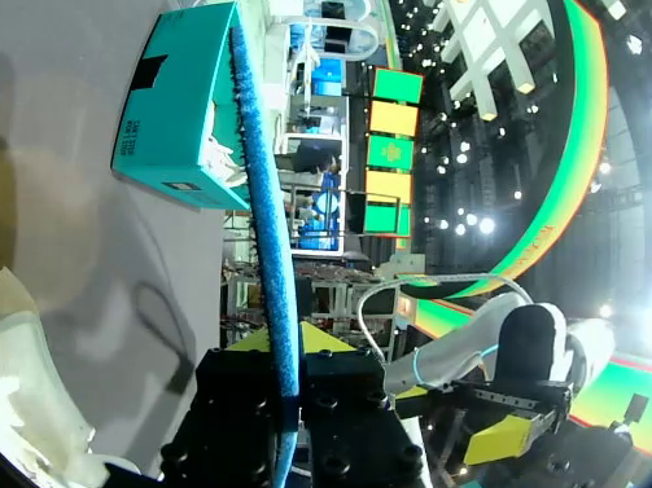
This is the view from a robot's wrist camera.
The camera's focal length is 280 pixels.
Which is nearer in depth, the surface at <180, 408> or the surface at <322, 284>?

The surface at <180, 408>.

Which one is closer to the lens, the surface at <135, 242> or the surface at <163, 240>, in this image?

The surface at <135, 242>.

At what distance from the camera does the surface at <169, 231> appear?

About 48.2 cm.

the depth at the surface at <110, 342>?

About 28.4 cm.

